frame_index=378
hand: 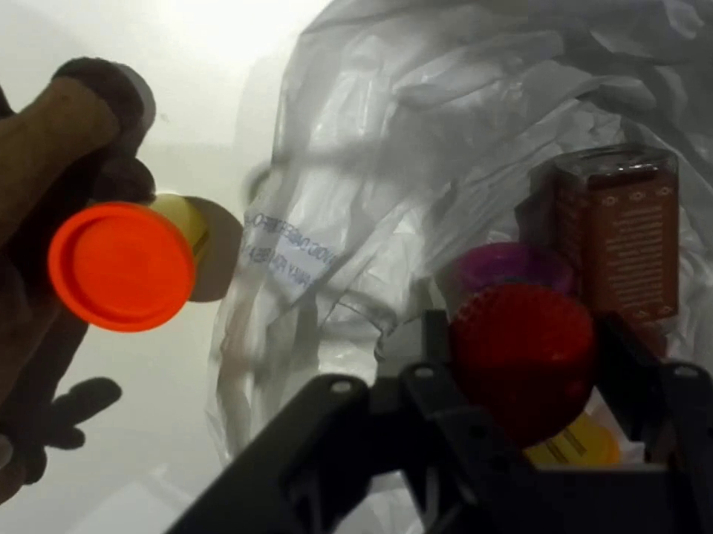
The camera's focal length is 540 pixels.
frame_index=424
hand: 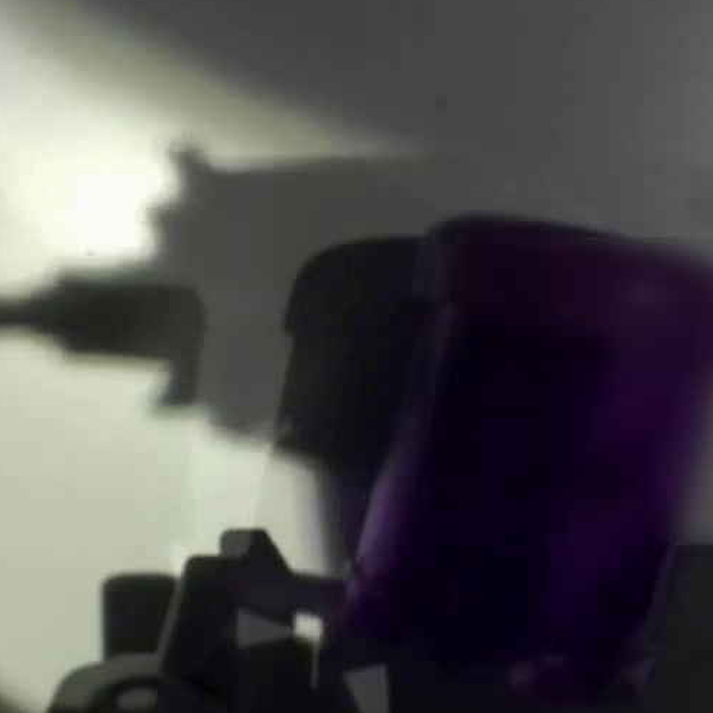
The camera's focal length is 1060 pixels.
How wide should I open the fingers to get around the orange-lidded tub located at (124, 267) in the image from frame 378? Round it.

0.05m

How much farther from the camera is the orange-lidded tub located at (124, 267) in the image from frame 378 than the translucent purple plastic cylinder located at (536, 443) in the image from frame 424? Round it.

0.07m

